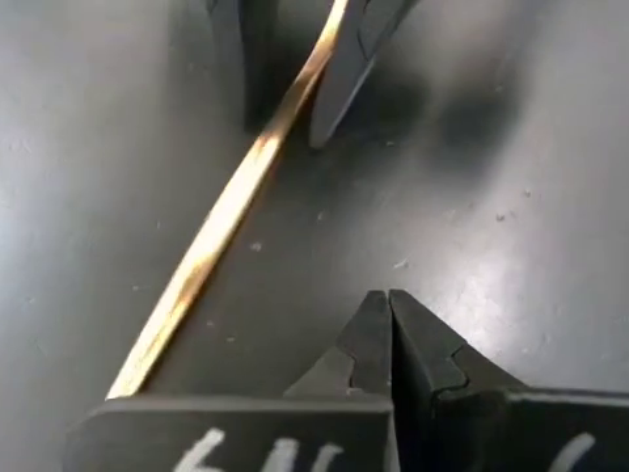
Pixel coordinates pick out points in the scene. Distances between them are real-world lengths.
Operator: how far away is pixel (282, 333) from pixel (371, 156)
Robot: Roughly 0.067 metres.
Operator: how far away is pixel (446, 340) from pixel (401, 220)
Robot: Roughly 0.071 metres.
Operator: how far away is pixel (448, 101) from pixel (421, 400)
Robot: Roughly 0.117 metres.
Operator: depth of pixel (448, 101)
Robot: Looks like 0.151 metres.
Operator: In this picture, how far from the camera is pixel (371, 156)?
Robot: I'd estimate 0.148 metres.
Operator: More than 0.069 metres between the camera and pixel (401, 220)?
Robot: yep
Operator: Estimate the camera's range to pixel (282, 333).
Robot: I'd say 0.134 metres.
Operator: Find the depth of pixel (421, 400).
Robot: Around 0.068 metres.
